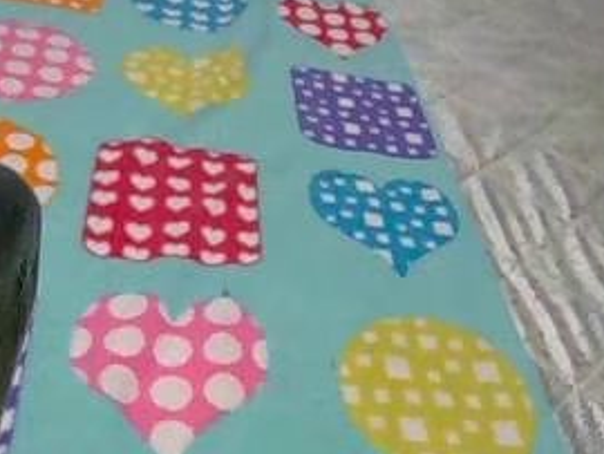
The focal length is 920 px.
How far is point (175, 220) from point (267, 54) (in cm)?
28.1

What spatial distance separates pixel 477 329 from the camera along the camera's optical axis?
2.148 ft

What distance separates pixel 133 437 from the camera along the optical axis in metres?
0.518

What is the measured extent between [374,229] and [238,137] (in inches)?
5.66

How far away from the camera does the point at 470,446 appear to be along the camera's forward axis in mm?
571

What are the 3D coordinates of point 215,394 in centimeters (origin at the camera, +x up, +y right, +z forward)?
(-10.0, -5.2, 55.4)

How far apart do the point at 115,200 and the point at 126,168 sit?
4.1cm

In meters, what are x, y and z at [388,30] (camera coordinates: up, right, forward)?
(0.219, 0.096, 1.001)

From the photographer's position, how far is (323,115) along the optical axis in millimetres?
827

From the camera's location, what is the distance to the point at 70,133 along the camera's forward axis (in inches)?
28.04

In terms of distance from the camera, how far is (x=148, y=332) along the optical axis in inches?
22.82

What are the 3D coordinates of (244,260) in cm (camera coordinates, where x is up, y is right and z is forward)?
(-2.3, -4.0, 65.1)

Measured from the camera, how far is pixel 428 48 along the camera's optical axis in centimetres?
99.6

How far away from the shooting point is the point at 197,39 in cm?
87.4

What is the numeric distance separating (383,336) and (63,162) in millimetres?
272

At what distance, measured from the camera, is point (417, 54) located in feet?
3.209

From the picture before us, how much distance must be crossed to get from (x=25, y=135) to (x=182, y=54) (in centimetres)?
20.2
